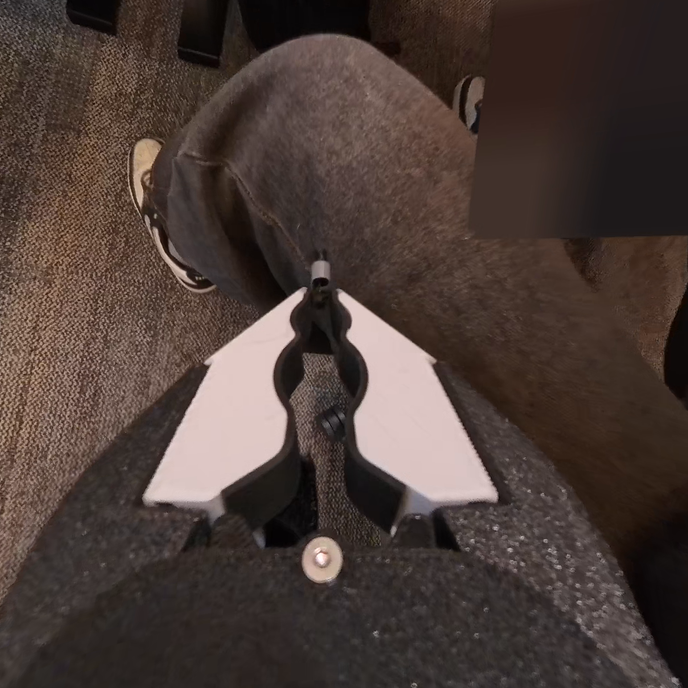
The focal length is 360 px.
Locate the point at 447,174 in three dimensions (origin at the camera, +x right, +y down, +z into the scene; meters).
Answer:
(0.039, -0.065, 0.135)

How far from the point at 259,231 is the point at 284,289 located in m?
0.03

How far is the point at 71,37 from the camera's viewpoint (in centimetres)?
61.7

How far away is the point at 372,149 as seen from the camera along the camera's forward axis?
5.42 inches

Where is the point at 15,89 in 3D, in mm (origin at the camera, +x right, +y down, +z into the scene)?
(-587, -453, 590)

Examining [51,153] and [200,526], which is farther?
[51,153]

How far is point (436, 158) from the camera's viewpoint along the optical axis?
0.443 feet

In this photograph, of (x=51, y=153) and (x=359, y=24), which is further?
(x=359, y=24)

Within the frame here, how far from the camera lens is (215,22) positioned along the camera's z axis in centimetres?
66.4

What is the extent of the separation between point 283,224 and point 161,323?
578 mm

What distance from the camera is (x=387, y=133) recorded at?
5.39 inches

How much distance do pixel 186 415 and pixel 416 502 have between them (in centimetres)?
5.1

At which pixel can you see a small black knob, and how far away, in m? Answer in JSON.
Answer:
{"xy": [332, 420], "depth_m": 0.712}

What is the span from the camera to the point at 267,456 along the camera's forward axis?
7.1 centimetres

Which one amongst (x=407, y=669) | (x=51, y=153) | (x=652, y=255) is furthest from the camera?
(x=51, y=153)

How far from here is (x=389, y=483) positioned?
0.07 metres

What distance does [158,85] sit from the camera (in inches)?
25.90

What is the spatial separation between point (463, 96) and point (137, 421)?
102.1 centimetres

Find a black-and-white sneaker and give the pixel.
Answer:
[152,200]
